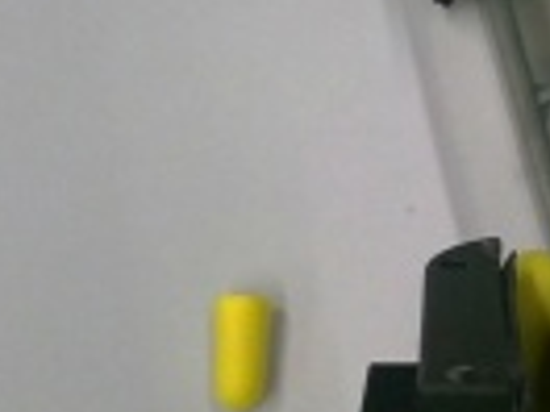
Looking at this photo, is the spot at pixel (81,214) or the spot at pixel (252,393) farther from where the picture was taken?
the spot at pixel (81,214)
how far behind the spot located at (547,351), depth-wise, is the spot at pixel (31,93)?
15.7 cm
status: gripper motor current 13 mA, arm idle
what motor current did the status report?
13 mA
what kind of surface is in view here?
Plain, pale grey-white surface
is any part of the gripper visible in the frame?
Yes, at lower right
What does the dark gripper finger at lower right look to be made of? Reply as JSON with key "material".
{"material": "plastic"}
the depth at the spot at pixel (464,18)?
22.5 cm
